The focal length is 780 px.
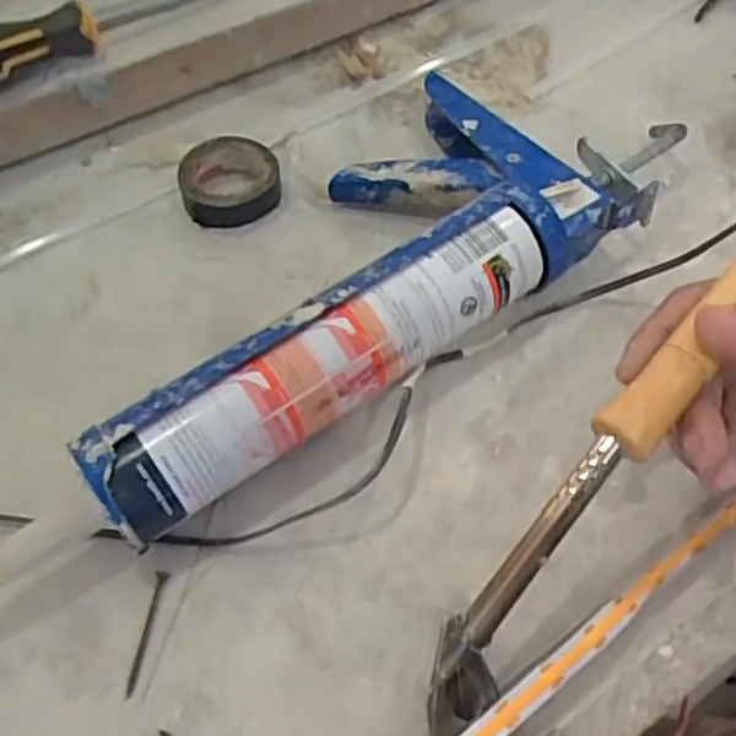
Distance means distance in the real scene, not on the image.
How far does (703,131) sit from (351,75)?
21.1 cm

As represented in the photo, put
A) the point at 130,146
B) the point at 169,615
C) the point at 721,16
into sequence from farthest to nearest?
the point at 721,16 → the point at 130,146 → the point at 169,615

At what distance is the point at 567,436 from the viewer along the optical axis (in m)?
0.355

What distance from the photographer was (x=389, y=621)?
0.314m

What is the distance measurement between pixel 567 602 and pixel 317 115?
0.301 metres

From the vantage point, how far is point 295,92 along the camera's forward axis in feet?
1.540

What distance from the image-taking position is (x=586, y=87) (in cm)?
47.2

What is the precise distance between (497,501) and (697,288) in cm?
12.0

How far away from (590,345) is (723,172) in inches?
5.67

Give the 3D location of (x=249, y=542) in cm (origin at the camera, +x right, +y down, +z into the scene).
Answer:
(-5.0, 7.5, 33.2)

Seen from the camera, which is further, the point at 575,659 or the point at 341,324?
the point at 341,324

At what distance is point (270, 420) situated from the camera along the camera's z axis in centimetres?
31.2

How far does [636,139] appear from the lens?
1.508 feet

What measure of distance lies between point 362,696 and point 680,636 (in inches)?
5.05

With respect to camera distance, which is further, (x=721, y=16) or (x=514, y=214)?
(x=721, y=16)

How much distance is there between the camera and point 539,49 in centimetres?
49.3

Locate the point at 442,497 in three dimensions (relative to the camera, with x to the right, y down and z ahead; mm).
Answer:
(33, 57, 344)

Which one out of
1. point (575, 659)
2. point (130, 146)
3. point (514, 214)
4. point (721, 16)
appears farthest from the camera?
point (721, 16)

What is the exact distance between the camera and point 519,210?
35.6 centimetres

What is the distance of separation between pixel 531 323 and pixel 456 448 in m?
0.080

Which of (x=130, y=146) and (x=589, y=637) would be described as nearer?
(x=589, y=637)

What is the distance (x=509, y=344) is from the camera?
381 mm

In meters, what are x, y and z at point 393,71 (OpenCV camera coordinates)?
(0.016, -0.183, 0.480)
